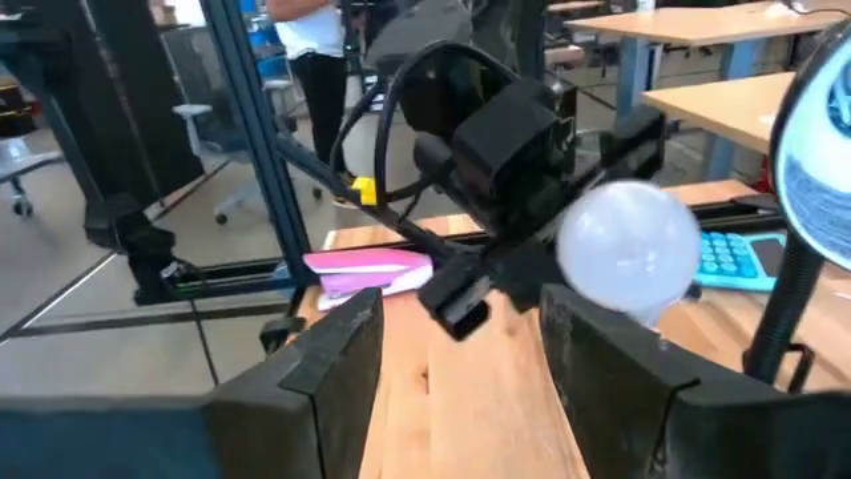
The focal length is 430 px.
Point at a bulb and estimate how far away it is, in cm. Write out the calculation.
Position in the image: (628, 242)
Edges: (566, 209), (691, 283)
Size in the image = √((691 − 566)² + (283 − 209)²) = 145 px
True size ≈ 6.7 cm
Distance from the camera = focal length × true size ÷ size in the image = 430 × 6.7 ÷ 145 = 19.9 cm
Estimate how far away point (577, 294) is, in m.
0.101
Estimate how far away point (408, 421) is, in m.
0.426
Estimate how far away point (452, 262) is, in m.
0.243
